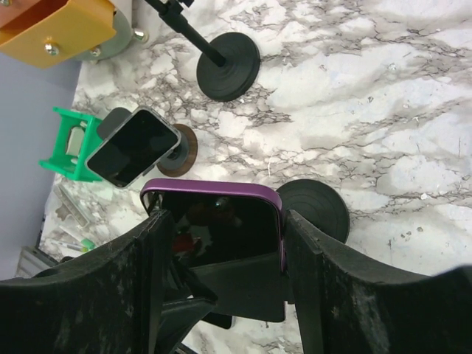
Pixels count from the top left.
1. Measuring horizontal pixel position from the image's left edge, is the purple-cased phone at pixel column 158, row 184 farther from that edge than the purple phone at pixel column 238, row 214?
no
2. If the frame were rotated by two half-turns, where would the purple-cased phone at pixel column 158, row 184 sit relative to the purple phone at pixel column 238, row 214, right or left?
left
